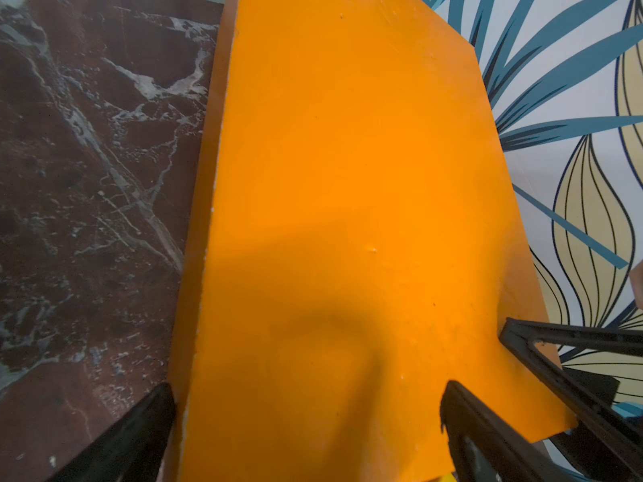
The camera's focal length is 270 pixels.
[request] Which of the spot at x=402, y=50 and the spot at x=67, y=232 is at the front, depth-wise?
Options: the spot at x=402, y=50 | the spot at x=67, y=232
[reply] the spot at x=67, y=232
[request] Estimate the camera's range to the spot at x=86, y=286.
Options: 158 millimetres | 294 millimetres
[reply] 158 millimetres
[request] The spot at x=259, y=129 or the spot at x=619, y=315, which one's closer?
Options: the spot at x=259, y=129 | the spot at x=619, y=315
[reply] the spot at x=259, y=129
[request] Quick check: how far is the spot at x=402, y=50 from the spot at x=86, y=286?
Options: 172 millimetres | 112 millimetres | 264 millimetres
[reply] 264 millimetres
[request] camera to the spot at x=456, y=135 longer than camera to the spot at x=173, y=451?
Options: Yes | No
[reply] Yes
